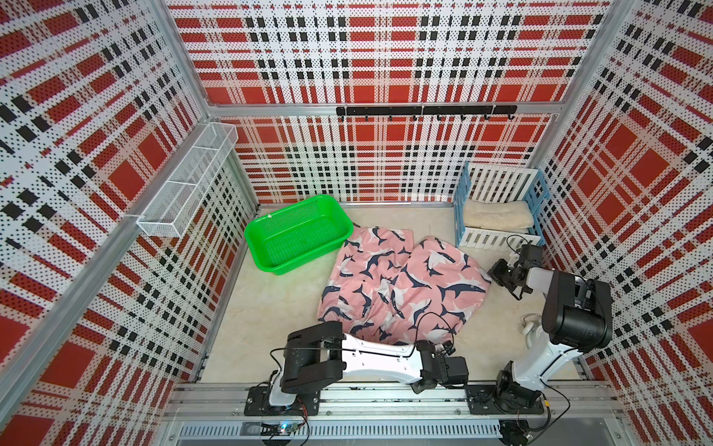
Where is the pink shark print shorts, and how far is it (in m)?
(379, 283), 0.967 m
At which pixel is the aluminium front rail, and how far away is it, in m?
(338, 401), 0.759 m
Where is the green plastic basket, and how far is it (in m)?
(287, 239), 1.110 m
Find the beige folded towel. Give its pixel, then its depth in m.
(477, 213), 1.142 m
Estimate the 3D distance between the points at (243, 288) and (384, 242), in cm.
55.3
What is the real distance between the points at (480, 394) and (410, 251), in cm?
49.8
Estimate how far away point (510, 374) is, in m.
0.659
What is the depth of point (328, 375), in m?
0.419
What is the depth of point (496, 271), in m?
0.900
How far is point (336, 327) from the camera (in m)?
0.465
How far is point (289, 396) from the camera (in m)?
0.468
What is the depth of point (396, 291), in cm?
95.5
